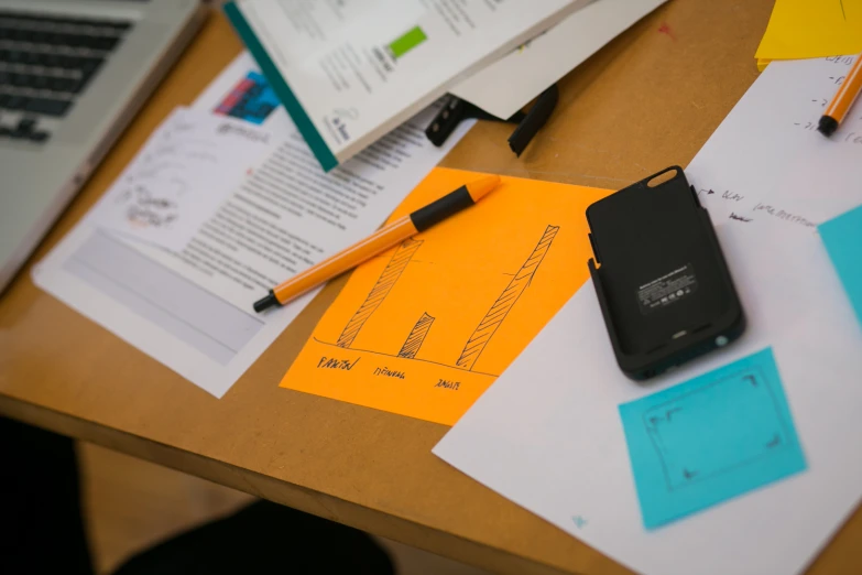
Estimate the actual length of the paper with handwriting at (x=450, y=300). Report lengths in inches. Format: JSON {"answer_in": 8.1}
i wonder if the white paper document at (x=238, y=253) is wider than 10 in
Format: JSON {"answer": false}
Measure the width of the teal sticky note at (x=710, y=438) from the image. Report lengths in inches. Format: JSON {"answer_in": 3.4}
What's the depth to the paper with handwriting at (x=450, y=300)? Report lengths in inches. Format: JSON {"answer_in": 24.7}
